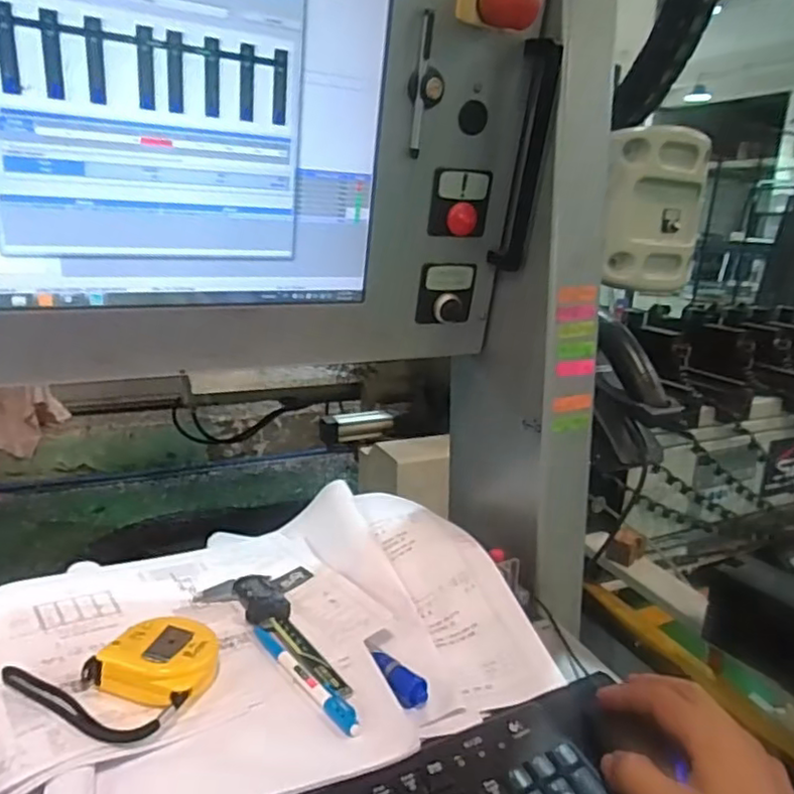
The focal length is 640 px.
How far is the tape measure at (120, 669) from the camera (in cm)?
42.9
